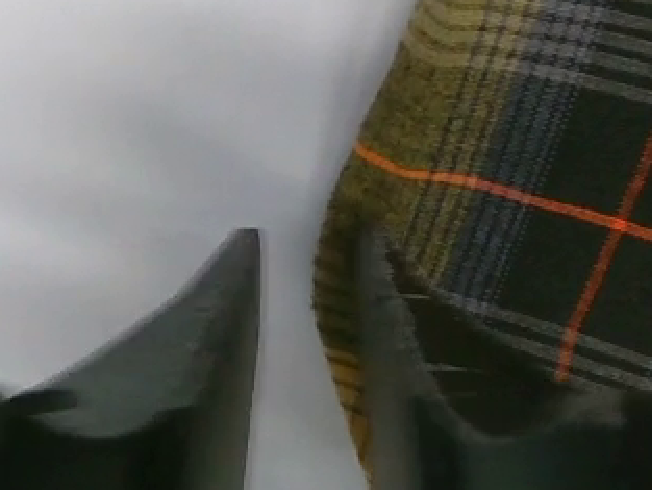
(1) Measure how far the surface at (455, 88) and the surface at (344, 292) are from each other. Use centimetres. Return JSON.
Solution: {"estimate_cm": 4.6}
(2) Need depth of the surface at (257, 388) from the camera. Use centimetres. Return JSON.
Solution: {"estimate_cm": 17.9}
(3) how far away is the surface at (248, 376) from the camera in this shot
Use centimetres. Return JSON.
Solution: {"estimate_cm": 13.1}
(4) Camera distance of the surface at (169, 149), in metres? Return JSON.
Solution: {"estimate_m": 0.165}
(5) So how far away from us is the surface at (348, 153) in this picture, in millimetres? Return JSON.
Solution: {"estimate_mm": 153}
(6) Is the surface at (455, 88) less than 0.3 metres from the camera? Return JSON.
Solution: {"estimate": true}
